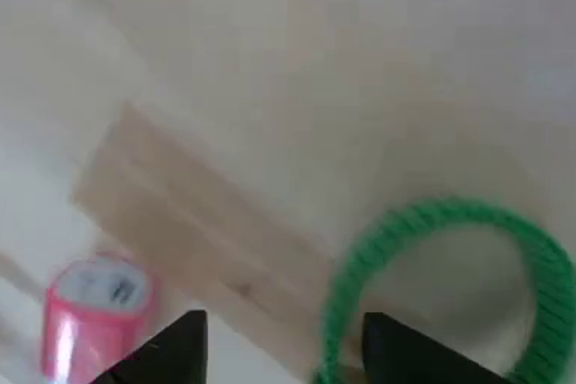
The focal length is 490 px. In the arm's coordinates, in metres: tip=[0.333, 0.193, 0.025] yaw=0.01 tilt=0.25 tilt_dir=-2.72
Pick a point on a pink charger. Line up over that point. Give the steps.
Pink charger: at (100, 293)
Where the gripper would land: (305, 261)
Offset right in the picture ≈ -0.054 m
Offset up in the picture ≈ -0.007 m
Picture right, in the arm's axes = (cos(yaw), sin(yaw)) = (cos(0.01), sin(0.01)) = (1.000, 0.010)
Picture up, in the arm's axes = (-sin(yaw), cos(yaw)) = (-0.010, 1.000)
Move = offset right × picture right + offset up × picture up = -0.054 × (1.000, 0.010) + (-0.007) × (-0.010, 1.000) = (-0.054, -0.008) m
New position = tip + move = (0.333, 0.193) + (-0.054, -0.008) = (0.279, 0.185) m
Length of the move = √((-0.054)² + (-0.008)²) = 0.055 m
Lined up already (within 0.02 m)? 0.055 ≥ 0.02, so no
